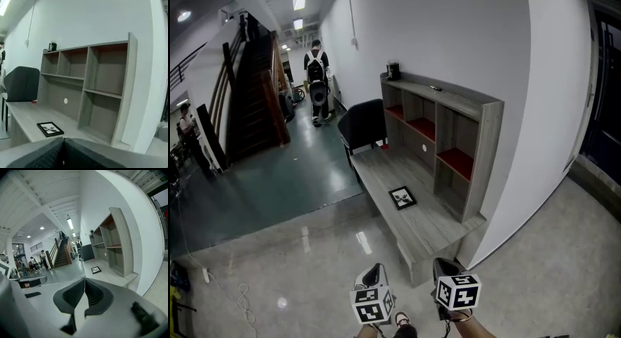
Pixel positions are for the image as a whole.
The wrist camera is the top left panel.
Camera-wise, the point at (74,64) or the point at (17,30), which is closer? point at (74,64)
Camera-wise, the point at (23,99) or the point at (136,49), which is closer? point at (136,49)
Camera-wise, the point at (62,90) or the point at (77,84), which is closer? point at (77,84)
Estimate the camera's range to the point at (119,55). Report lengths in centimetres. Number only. 69.4
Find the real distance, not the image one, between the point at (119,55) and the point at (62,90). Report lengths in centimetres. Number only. 60.6
